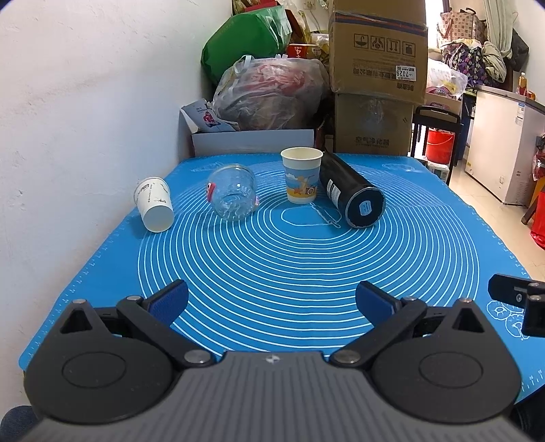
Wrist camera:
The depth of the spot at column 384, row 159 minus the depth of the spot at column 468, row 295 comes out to 40.4 cm.
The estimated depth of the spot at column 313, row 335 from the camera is 22.1 cm.
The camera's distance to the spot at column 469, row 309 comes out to 7.2 cm.
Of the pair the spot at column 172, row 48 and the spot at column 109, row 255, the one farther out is the spot at column 172, row 48.
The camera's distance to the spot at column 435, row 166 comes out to 75.4 cm.
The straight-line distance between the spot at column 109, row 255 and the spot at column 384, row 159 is 67.1 cm.
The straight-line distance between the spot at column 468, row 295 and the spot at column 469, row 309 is 23.5 cm.
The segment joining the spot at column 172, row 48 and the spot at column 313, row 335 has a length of 76.2 cm.
